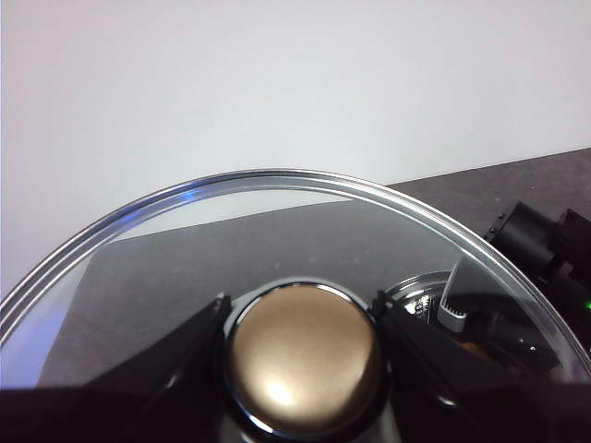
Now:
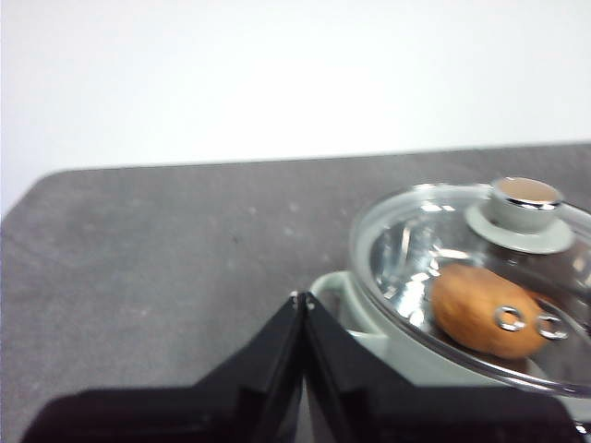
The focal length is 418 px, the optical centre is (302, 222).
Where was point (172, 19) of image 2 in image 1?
[187, 107]
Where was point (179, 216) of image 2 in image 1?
[216, 280]
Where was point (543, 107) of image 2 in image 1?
[538, 123]
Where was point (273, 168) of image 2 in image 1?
[291, 215]
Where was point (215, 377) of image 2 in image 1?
on the gripper
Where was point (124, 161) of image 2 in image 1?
[161, 225]
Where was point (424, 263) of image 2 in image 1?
hidden
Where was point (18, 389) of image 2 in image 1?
out of view
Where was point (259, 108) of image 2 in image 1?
[272, 165]
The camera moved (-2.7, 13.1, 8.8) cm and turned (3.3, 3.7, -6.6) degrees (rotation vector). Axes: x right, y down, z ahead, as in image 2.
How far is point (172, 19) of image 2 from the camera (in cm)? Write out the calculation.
Match in image 1: (187, 107)
Lens distortion: small
With the camera's turn undone = (187, 107) rotated by (-3.3, -3.7, 6.6) degrees = (172, 117)
Disparity in y = 117 - 19 = 98 px
Pixels from centre = 117 - 222 = -105 px
Depth = (focal length * move down - pixels from centre * move ahead) / disparity = (418 * 13.1 - (-105) * 8.8) / 98 = (5475.8 - (-924)) / 98 = 6399.8 / 98 = 65.3 cm
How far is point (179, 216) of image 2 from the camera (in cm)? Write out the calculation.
Match in image 1: (216, 280)
Lens distortion: small
With the camera's turn undone = (216, 280) rotated by (-3.3, -3.7, 6.6) degrees = (179, 294)
Disparity in y = 294 - 216 = 78 px
Pixels from centre = 294 - 222 = 72 px
Depth = (focal length * move down - pixels from centre * move ahead) / disparity = (418 * 13.1 - 72 * 8.8) / 78 = (5475.8 - 633.6) / 78 = 4842.2 / 78 = 62.1 cm
